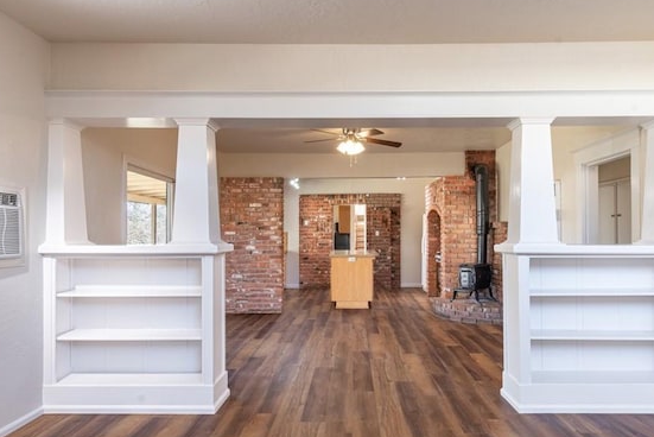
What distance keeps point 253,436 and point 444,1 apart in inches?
117

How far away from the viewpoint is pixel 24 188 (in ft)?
8.99

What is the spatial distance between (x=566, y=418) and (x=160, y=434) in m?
2.77

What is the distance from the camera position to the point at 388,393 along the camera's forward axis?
300cm

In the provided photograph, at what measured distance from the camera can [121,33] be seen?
2.82 metres

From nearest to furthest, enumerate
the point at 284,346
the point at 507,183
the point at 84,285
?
the point at 84,285
the point at 284,346
the point at 507,183

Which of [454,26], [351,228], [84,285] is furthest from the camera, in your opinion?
[351,228]

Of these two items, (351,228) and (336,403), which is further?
(351,228)

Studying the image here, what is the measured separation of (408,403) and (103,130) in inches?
139

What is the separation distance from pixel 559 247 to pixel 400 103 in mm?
1586

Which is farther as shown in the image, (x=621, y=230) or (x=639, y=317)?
(x=621, y=230)

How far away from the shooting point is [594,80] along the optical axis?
108 inches

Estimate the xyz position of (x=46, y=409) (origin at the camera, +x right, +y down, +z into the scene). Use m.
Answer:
(-2.03, 1.39, 2.84)

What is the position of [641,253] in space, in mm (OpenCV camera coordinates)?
(2282, 254, 2620)

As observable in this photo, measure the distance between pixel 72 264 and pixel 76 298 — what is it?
0.28 meters

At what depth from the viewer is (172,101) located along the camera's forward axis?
2918 millimetres

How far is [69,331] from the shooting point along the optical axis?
303 cm

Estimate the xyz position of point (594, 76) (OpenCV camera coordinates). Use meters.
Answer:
(1.99, -1.05, 2.75)

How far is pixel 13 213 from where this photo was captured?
104 inches

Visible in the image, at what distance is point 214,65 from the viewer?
2.95 metres

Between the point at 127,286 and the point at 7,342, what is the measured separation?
0.77 metres

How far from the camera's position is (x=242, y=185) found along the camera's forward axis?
6613mm

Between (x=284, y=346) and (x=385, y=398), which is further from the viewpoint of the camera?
(x=284, y=346)
